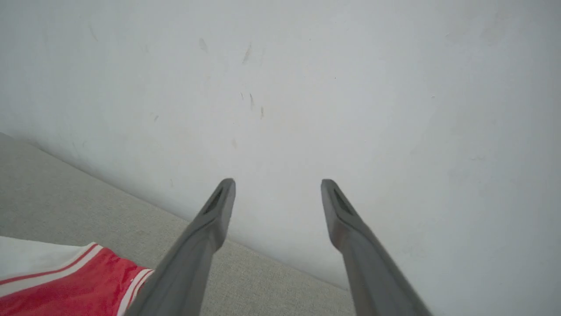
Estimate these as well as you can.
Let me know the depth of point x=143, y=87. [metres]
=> From the lens, point x=143, y=87 is about 0.335 metres away.
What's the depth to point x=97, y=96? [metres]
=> Point x=97, y=96 appears at a camera distance of 0.368 metres.
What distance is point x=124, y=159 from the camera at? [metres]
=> The distance from the camera to point x=124, y=159 is 0.421 metres.
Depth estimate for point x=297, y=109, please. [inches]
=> The distance between the lens and point x=297, y=109 is 11.2 inches.
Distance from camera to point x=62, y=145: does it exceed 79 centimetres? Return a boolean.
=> False
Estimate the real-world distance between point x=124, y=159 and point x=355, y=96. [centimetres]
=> The distance from point x=124, y=159 to point x=355, y=96 is 43.5 centimetres.
